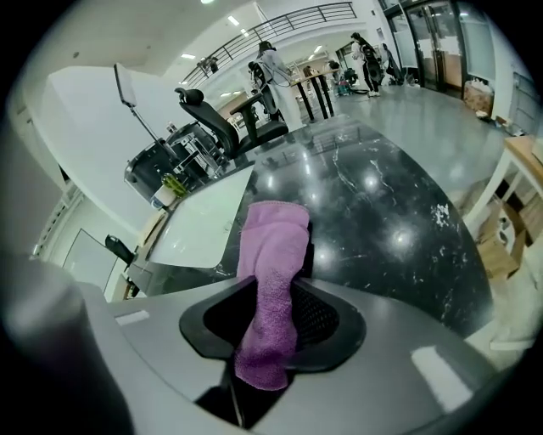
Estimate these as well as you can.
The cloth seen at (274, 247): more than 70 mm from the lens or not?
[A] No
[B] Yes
[B]
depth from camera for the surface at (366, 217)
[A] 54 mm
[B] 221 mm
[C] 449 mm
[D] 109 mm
[D]
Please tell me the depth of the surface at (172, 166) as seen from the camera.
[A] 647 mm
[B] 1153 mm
[B]
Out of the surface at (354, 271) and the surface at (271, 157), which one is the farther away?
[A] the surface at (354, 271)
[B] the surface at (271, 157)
[B]
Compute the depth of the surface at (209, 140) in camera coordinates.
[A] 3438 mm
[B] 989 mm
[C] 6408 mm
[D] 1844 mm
[D]
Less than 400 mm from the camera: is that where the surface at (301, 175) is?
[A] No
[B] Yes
[B]
